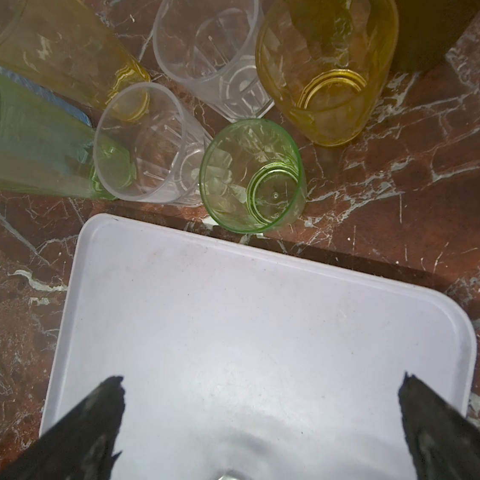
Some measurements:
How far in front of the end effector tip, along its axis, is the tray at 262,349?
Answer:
Roughly 122mm.
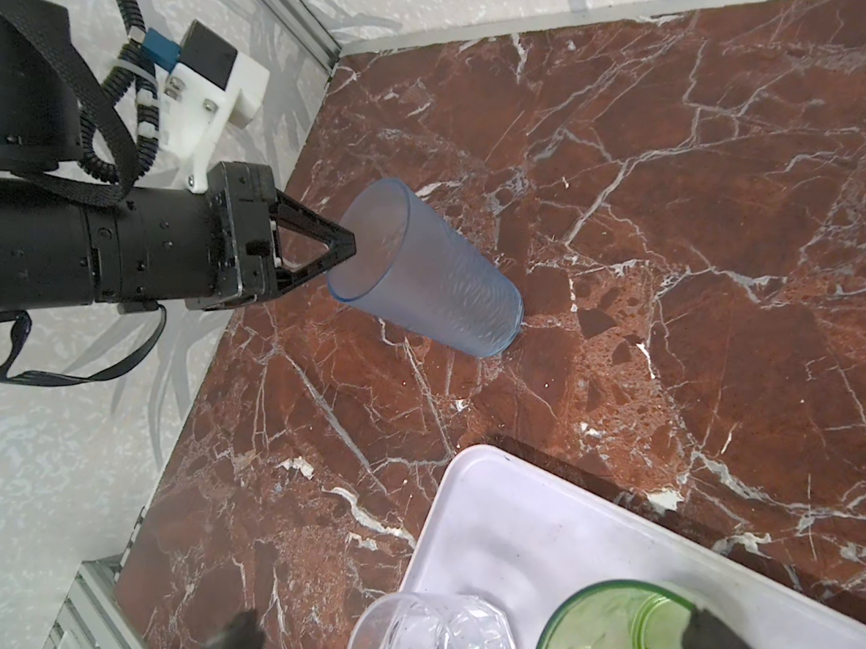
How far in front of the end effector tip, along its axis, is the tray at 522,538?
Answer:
Roughly 203mm.
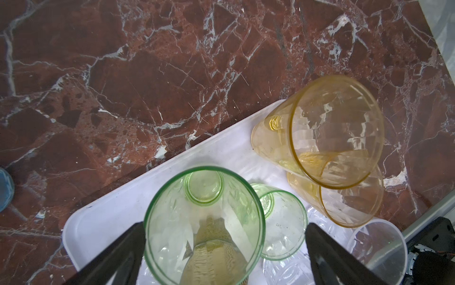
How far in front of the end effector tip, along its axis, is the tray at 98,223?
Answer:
Roughly 89mm.
